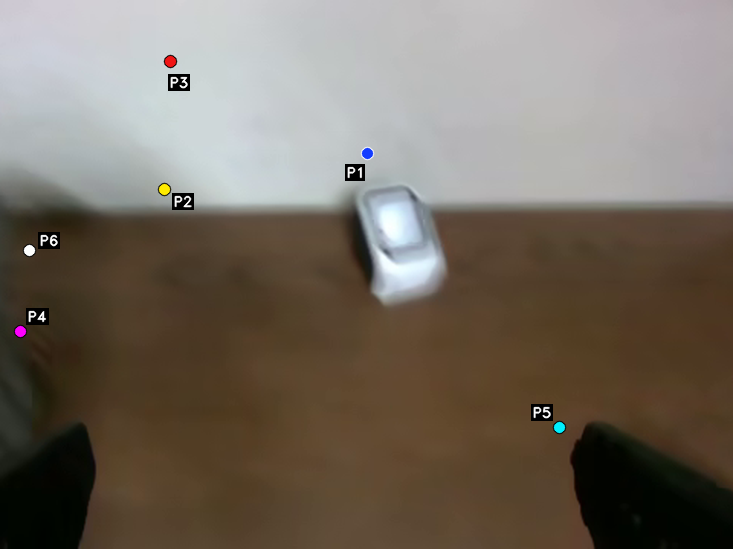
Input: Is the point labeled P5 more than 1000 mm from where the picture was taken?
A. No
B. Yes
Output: A.
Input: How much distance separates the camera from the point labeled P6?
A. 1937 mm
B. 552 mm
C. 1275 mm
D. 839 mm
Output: B.
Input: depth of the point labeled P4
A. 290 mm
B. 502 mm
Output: B.
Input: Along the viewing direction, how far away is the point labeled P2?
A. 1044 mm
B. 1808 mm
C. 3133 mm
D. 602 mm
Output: D.
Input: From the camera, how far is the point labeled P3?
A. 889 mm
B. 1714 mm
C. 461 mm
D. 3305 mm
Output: C.
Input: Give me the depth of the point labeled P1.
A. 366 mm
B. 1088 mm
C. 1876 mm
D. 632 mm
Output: D.
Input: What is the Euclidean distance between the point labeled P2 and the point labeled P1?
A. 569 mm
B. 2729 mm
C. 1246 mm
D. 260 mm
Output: D.
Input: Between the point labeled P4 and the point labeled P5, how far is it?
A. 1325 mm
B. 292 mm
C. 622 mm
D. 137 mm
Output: C.
